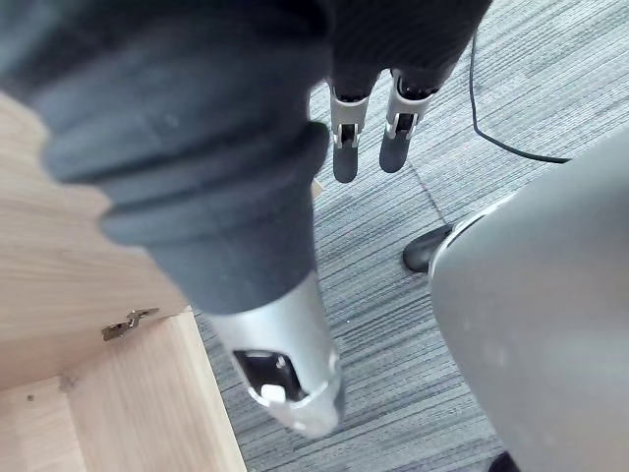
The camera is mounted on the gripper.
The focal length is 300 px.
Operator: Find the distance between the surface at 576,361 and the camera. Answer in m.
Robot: The depth is 0.101 meters.
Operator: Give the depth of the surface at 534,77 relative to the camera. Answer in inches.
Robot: The camera is 20.8 inches from the surface at 534,77.
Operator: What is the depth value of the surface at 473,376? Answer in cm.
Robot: About 15.1 centimeters from the camera.
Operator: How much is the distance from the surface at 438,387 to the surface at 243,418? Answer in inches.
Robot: Approximately 16.0 inches.
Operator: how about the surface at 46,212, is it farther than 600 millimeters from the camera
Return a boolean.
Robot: False
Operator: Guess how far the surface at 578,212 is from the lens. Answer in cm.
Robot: About 10.0 centimeters from the camera.
